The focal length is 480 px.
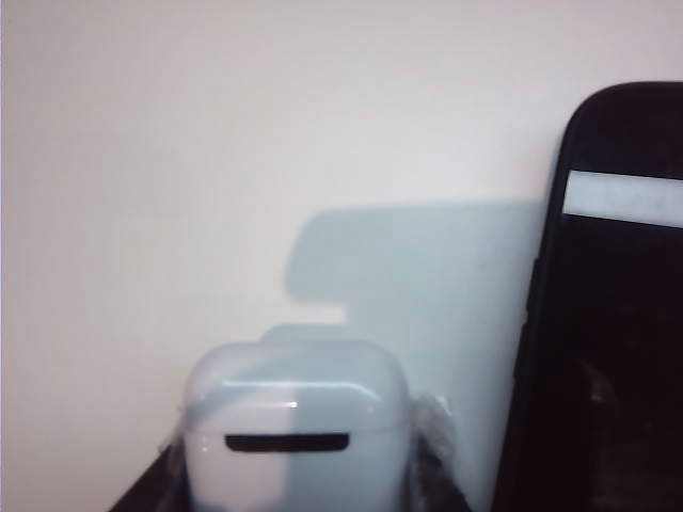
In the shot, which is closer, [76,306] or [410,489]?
[410,489]

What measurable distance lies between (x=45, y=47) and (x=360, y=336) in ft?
0.590

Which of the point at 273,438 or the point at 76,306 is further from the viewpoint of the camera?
the point at 76,306

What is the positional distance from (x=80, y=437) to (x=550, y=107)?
0.158 meters

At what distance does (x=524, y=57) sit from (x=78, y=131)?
152mm

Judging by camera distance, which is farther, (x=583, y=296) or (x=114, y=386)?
(x=114, y=386)

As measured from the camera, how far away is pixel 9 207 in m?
0.177

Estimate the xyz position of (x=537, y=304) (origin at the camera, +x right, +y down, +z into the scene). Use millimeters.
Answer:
(39, 10, 101)

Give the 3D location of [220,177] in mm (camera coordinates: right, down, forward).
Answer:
(-39, -24, 150)

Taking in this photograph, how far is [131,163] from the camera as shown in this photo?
0.164m

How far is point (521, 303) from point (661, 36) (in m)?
0.075

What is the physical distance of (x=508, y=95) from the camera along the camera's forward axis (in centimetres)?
12.8

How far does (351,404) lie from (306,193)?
71 mm

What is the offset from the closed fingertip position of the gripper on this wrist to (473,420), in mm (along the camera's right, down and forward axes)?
(37, 0, 13)

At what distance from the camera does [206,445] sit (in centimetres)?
8.5

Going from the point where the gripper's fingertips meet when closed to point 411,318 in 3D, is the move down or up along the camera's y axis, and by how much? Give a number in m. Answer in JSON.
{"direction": "up", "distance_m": 0.021}

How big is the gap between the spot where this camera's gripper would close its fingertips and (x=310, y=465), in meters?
0.011

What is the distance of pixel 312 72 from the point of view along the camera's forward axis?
150mm

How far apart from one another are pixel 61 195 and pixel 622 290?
0.173 metres

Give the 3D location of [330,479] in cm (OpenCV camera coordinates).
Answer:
(-0.3, 3.9, 8.5)

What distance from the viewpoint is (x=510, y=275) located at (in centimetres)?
11.5

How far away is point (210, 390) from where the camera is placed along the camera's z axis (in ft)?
0.286

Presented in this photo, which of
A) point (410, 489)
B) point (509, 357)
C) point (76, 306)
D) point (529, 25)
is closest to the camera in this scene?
point (410, 489)

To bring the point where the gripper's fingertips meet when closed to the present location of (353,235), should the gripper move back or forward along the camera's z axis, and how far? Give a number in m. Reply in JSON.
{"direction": "forward", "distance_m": 0.035}

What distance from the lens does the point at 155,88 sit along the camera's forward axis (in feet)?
0.558

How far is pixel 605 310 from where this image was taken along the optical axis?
0.096 m

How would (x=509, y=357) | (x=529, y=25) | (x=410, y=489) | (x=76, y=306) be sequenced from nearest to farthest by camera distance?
(x=410, y=489), (x=509, y=357), (x=529, y=25), (x=76, y=306)
